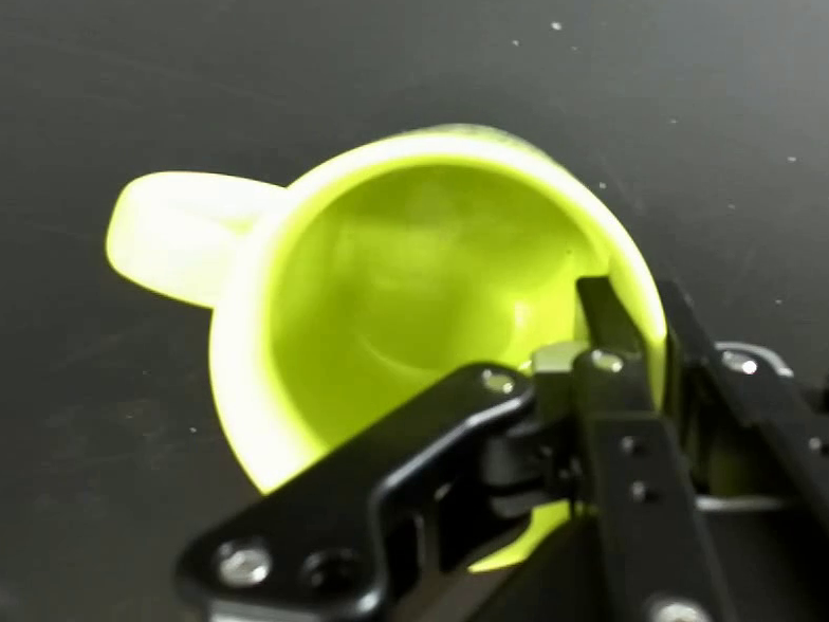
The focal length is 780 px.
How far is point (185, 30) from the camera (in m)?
0.260
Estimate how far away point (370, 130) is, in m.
0.274
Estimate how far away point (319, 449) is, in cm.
15.8
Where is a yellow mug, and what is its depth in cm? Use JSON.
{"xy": [379, 274], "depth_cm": 20.2}
